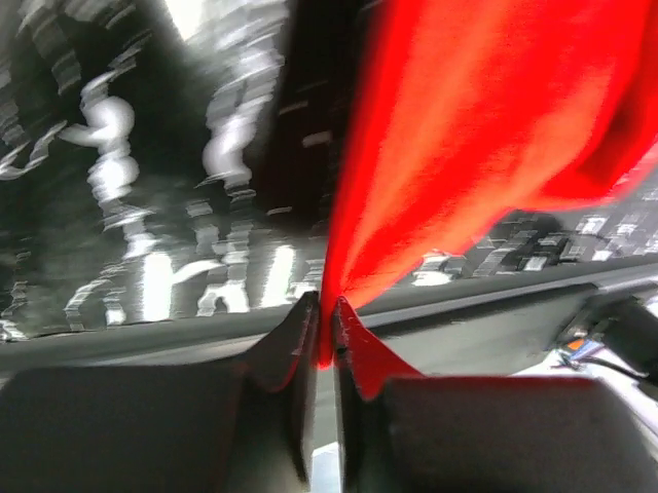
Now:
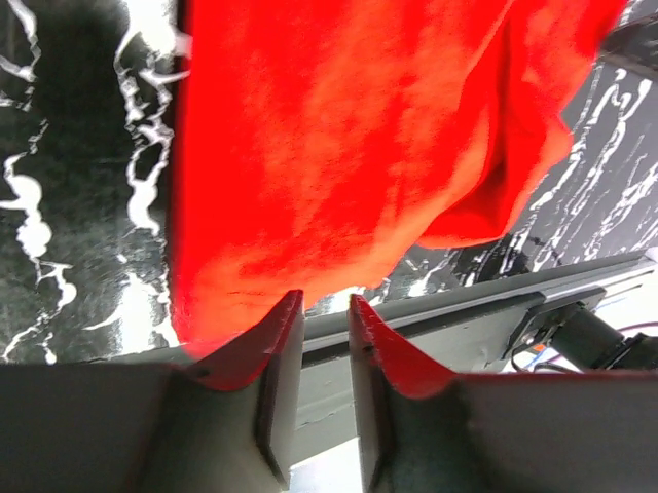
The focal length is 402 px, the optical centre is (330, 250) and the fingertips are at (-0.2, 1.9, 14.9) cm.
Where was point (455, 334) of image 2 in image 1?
[506, 320]
